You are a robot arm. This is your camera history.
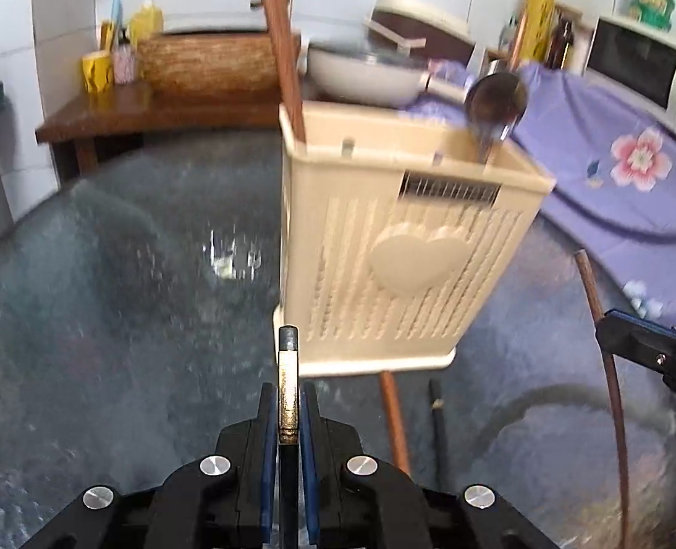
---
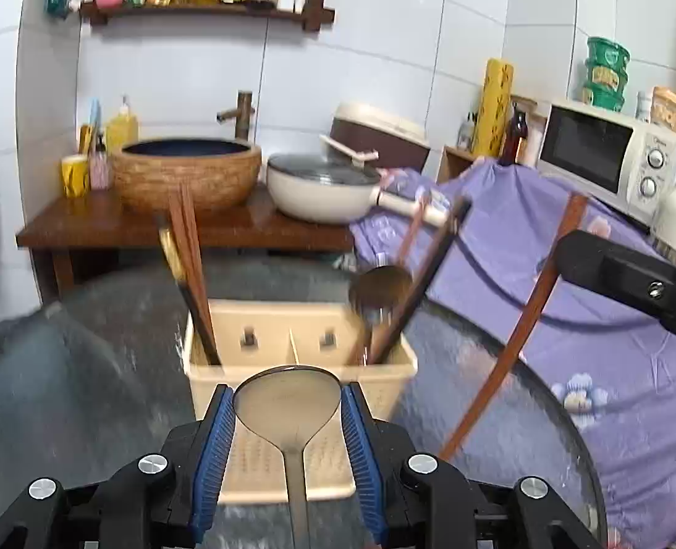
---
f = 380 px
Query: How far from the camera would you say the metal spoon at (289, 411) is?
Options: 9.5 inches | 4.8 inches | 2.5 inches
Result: 4.8 inches
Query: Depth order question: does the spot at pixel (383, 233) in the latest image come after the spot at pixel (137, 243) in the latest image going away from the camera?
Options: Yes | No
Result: Yes
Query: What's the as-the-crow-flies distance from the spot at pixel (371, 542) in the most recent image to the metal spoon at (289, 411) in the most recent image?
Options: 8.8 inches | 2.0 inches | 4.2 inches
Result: 8.8 inches
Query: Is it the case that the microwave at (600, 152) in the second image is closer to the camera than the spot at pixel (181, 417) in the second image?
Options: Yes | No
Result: No
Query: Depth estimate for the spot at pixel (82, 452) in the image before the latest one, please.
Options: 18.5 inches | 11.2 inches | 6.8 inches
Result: 6.8 inches
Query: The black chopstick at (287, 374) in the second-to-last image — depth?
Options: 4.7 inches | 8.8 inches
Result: 4.7 inches
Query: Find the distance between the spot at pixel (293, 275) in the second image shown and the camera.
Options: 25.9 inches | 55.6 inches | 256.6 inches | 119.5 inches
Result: 25.9 inches
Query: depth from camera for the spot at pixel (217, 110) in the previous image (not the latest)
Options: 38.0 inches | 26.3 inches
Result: 26.3 inches
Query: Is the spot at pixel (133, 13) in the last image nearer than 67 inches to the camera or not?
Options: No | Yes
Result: Yes
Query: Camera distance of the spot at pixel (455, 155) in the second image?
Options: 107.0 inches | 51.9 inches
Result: 51.9 inches
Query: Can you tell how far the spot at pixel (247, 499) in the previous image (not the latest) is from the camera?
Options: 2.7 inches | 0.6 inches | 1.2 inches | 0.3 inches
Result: 2.7 inches
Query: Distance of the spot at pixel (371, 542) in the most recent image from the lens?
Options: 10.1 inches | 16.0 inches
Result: 10.1 inches
